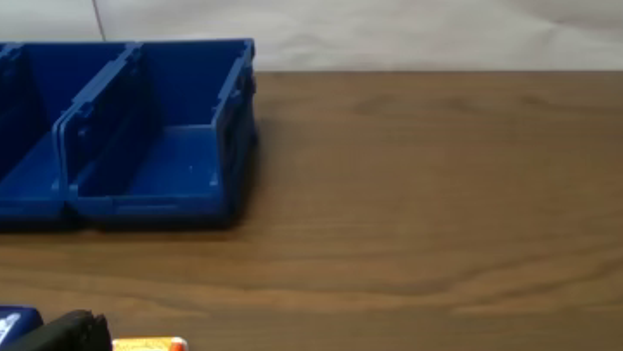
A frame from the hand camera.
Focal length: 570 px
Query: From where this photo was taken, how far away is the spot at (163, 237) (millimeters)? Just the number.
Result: 394
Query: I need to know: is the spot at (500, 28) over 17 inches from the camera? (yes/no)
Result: Yes
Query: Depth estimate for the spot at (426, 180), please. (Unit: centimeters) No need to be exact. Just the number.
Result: 43
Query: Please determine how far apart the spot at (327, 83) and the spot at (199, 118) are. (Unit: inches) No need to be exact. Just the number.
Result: 6
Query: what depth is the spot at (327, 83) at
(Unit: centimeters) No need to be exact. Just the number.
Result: 59
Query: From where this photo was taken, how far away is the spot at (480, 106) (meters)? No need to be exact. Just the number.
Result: 0.53
